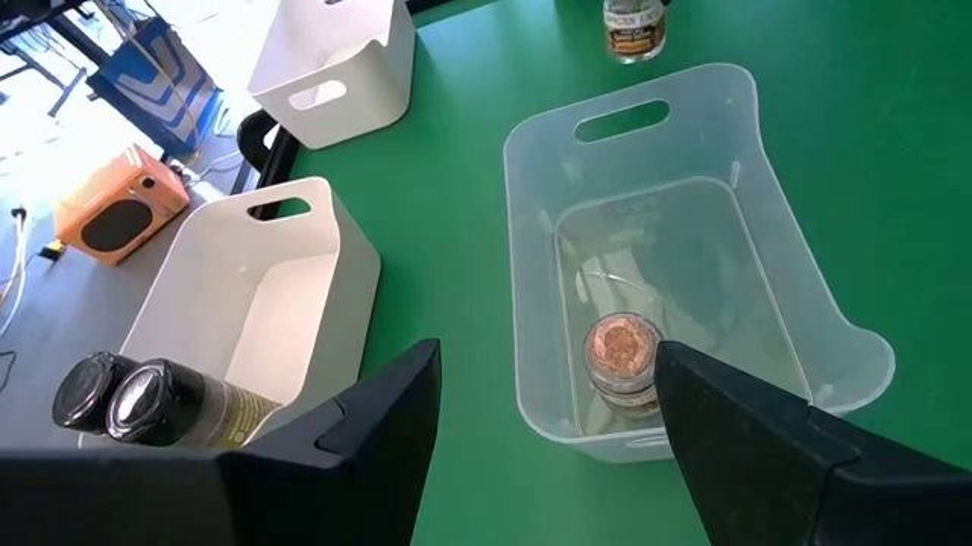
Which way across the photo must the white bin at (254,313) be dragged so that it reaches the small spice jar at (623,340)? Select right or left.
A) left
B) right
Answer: B)
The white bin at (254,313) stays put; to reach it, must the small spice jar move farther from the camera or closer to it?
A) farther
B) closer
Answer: A)
